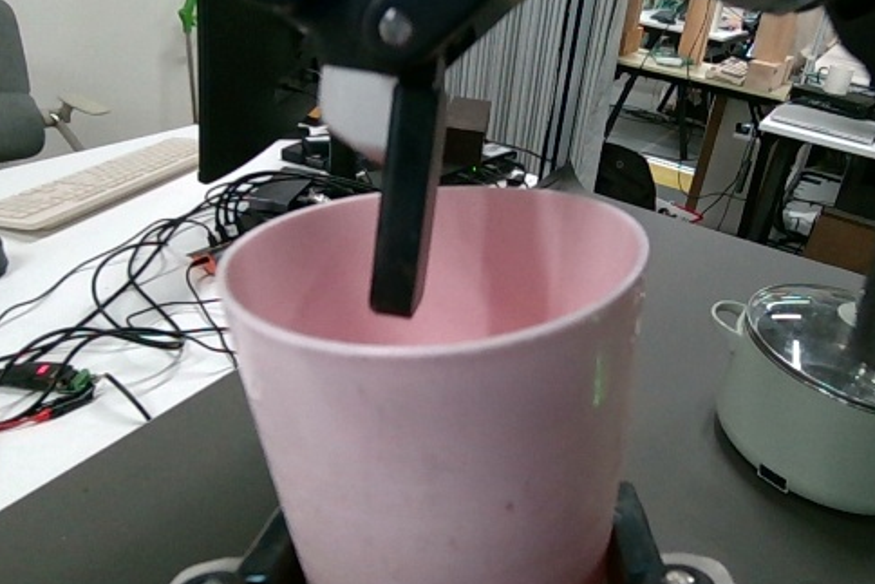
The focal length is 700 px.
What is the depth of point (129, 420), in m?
0.680
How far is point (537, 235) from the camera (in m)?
0.146
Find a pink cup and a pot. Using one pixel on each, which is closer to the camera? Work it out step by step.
Pink cup: pixel (442, 445), depth ≈ 8.8 cm
Pot: pixel (832, 433), depth ≈ 63.0 cm
Depths: 8.8 < 63.0
Answer: pink cup
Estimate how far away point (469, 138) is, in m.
1.260
